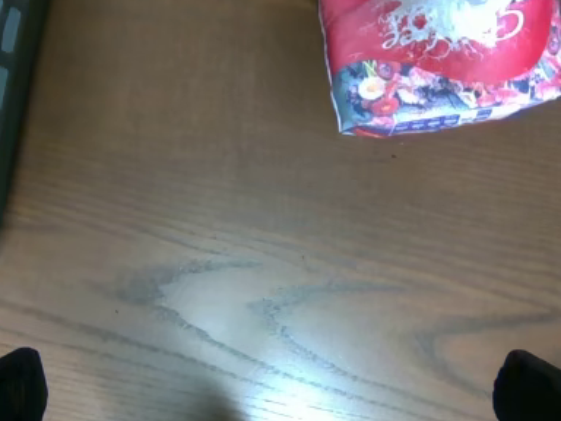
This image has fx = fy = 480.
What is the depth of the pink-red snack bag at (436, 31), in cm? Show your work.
True size ≈ 13.4 cm
Edge pixels: (327, 44), (560, 17)
Size in pixels = √((560 - 327)² + (44 - 17)²) = 235 px
Distance from the camera = focal length · true size / size in pixels = 480 · 13.4 / 235 = 27.4 cm
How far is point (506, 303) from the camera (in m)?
0.331
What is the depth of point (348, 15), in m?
0.272
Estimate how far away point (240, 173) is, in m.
0.337
